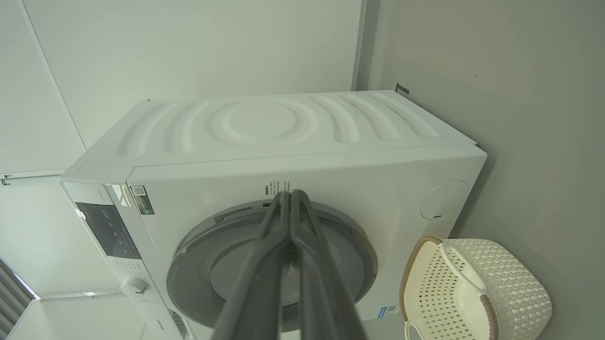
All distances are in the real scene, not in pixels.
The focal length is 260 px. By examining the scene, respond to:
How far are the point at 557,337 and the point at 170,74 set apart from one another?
109.8cm

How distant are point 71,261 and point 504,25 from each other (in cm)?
164.5

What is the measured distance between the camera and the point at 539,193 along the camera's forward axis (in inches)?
16.04

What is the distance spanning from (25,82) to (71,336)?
3.595 ft

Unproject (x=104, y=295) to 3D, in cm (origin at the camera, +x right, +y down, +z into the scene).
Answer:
(-99.0, 63.2, 125.3)

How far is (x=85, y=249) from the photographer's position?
108.1 cm

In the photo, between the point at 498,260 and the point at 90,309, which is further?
the point at 90,309

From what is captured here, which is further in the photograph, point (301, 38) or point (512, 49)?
point (301, 38)

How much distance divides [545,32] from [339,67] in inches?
24.76

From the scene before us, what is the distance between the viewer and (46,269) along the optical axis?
1.093 meters

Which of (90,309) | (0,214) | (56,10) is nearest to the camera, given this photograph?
(56,10)

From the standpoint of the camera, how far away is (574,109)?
349 millimetres

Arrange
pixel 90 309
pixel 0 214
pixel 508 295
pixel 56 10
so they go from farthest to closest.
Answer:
pixel 90 309, pixel 0 214, pixel 56 10, pixel 508 295

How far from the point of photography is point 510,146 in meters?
0.443

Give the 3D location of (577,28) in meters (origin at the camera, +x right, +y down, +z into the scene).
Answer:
(0.359, -0.185, 0.328)

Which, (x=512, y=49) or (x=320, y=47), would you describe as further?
(x=320, y=47)

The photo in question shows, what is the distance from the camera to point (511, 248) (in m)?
0.469

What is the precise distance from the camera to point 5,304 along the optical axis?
104.8 cm

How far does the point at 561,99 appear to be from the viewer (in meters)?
0.360

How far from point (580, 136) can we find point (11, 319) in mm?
1995

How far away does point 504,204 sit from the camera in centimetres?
46.4

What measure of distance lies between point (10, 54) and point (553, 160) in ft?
4.247

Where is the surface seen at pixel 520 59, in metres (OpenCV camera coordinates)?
(0.344, -0.175, 0.410)
